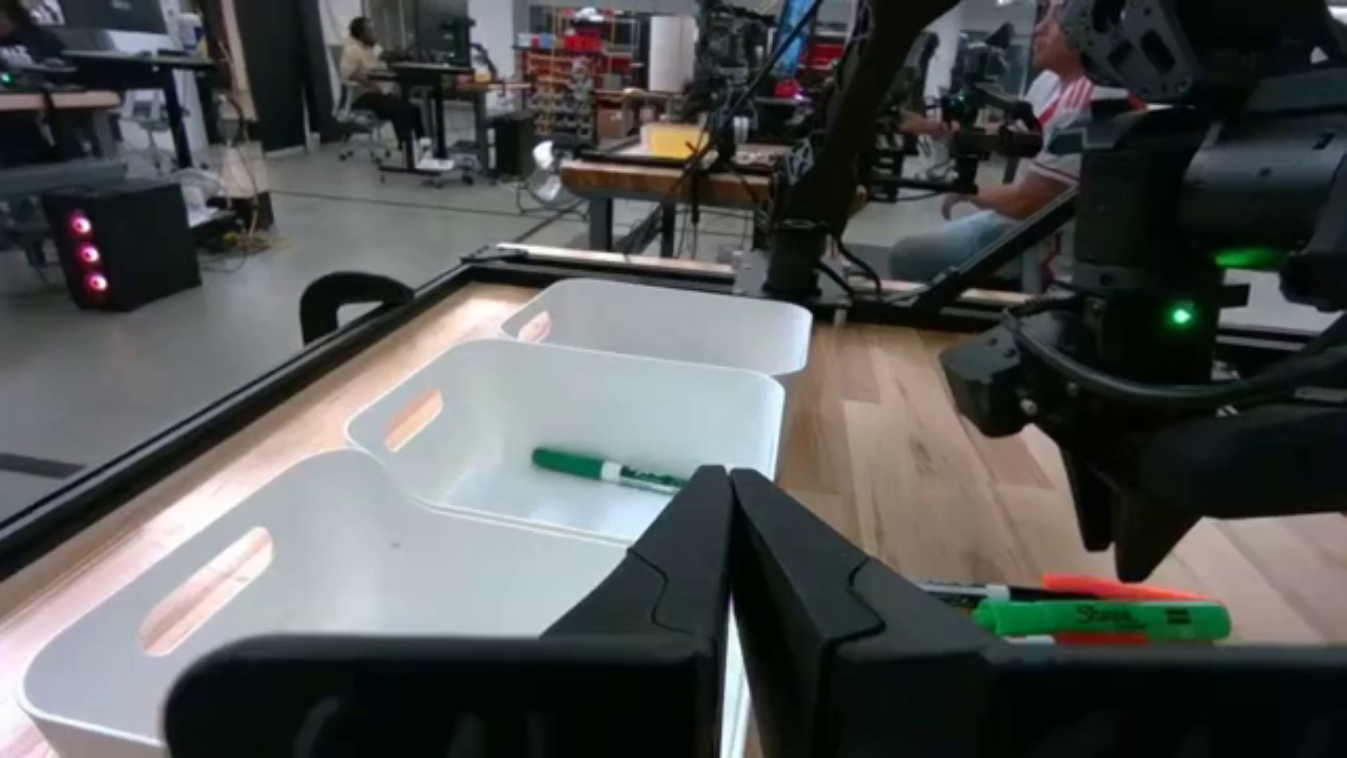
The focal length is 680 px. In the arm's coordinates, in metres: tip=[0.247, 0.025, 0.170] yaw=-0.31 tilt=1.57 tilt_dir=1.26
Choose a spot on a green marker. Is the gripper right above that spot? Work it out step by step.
Green marker: pixel (1171, 622)
Going straight down, the gripper lands: below the image
Offset right in the image ≈ 0.218 m
Offset up in the image ≈ 0.150 m
Image right, in the arm's axes = (cos(yaw), sin(yaw)) = (cos(-0.31), sin(-0.31)) = (0.952, -0.305)
Image up, in the arm's axes = (-sin(yaw), cos(yaw)) = (0.305, 0.952)
Move = offset right × image right + offset up × image up = 0.218 × (0.952, -0.305) + 0.150 × (0.305, 0.952) = (0.253, 0.076) m
Target = tip + move = (0.247, 0.025) + (0.253, 0.076) = (0.500, 0.101) m
Length of the move = √(0.253² + 0.076²) = 0.264 m
Lined up (within 0.02 m)? 0.264 ≥ 0.02, so no
